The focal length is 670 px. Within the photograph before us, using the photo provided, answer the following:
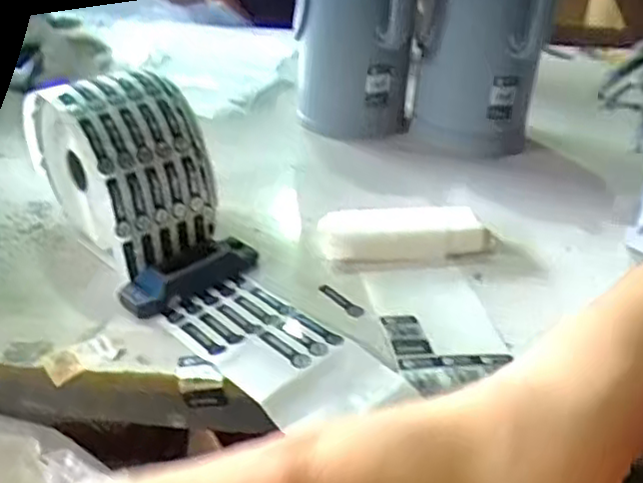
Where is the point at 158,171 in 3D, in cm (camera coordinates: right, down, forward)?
(-14.7, -6.3, 59.8)

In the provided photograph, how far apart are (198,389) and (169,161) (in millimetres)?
214

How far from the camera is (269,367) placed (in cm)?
51.9

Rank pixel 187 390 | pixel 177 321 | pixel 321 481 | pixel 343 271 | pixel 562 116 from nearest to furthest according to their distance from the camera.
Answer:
pixel 321 481
pixel 187 390
pixel 177 321
pixel 343 271
pixel 562 116

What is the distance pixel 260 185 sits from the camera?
79.1cm

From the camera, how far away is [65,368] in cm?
51.8

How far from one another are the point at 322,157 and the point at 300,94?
0.622 ft

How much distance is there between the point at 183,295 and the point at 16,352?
140 millimetres

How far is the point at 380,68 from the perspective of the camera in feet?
2.736

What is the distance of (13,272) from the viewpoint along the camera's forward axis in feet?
2.044

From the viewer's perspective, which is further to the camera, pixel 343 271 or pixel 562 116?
pixel 562 116

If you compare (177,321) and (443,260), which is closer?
(177,321)

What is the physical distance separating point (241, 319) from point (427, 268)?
0.611ft

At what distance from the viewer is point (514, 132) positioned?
839mm

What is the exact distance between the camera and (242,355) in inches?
20.79

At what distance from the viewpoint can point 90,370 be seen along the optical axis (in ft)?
1.674

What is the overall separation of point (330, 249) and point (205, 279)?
124mm

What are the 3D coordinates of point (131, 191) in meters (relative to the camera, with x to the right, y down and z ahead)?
(-0.167, -0.044, 0.583)

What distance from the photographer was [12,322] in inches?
22.11

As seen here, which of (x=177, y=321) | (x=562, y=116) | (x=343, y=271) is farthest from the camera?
(x=562, y=116)

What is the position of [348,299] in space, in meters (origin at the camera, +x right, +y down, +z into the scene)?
(0.025, 0.053, 0.599)

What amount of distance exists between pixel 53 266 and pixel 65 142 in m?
0.118

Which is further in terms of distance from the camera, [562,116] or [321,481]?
[562,116]
